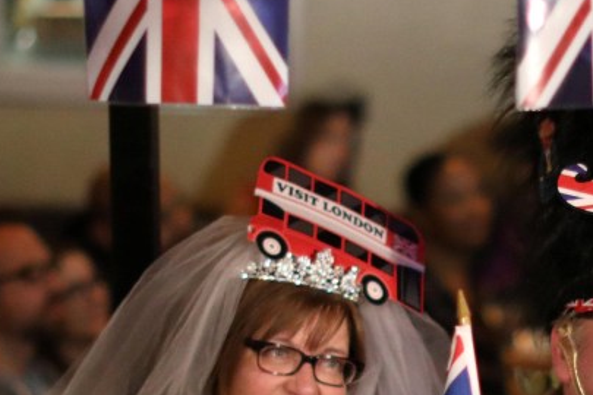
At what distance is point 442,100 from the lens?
679 inches

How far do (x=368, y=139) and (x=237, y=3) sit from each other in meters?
10.7

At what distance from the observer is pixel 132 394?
6.33 metres

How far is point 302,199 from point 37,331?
368 centimetres

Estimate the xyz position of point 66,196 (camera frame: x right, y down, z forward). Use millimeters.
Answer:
(-1220, -4, 17817)

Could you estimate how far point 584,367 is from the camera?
5.97m

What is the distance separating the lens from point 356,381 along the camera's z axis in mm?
6294

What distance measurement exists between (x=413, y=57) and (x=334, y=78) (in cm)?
43

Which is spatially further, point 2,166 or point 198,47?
point 2,166

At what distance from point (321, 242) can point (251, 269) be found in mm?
154

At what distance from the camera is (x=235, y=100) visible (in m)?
6.69

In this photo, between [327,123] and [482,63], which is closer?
[327,123]

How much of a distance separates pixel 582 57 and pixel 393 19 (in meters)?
10.9

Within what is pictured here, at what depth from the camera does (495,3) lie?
56.2 feet

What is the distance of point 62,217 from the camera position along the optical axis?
17.6 meters

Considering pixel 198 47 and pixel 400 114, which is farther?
pixel 400 114

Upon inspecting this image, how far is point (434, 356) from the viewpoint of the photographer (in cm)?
664

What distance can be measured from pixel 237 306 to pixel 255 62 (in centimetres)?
70

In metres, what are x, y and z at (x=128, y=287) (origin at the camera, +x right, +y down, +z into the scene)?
(-0.37, 0.20, 7.45)

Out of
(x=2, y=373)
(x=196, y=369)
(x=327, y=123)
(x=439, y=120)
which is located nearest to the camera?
(x=196, y=369)

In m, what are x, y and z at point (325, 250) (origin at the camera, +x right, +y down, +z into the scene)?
(0.05, 0.10, 6.21)

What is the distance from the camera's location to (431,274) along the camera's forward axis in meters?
7.12

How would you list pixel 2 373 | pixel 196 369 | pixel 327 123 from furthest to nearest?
pixel 327 123
pixel 2 373
pixel 196 369
